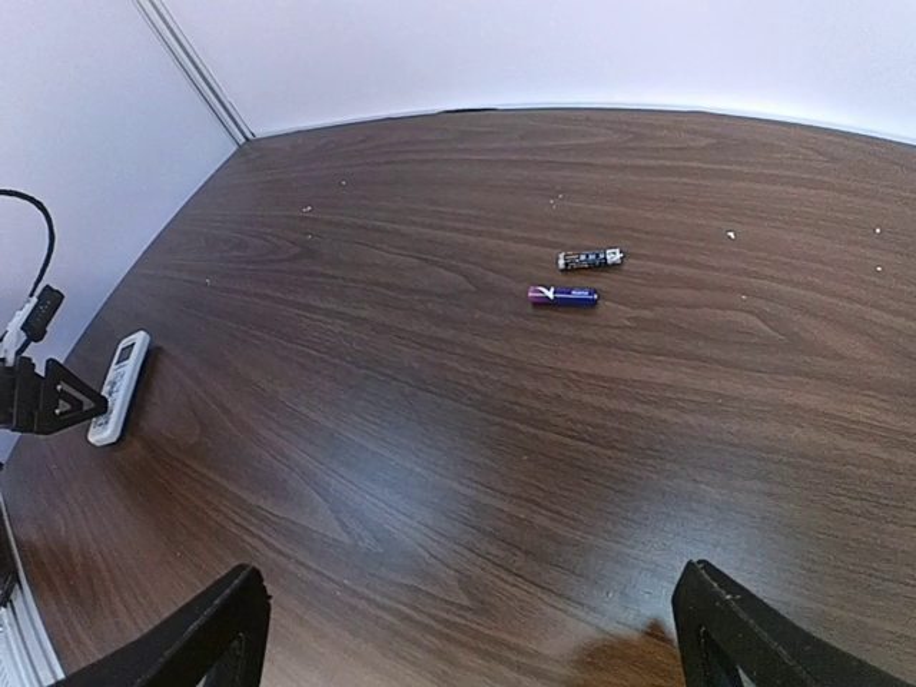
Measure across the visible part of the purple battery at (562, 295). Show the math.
Actual size ≈ 4.4 cm
Edges: (528, 295), (597, 297)
Size in pixels = √((597 − 528)² + (297 − 295)²) = 69 px
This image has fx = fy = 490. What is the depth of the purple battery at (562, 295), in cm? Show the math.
Distance = focal length × actual size ÷ size in pixels = 490 × 4.4 ÷ 69 = 31.2 cm
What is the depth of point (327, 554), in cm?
25.6
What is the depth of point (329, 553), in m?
0.256
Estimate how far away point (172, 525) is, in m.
0.307
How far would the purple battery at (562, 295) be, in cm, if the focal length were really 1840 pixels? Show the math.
Distance = focal length × actual size ÷ size in pixels = 1840 × 4.4 ÷ 69 = 117.3 cm
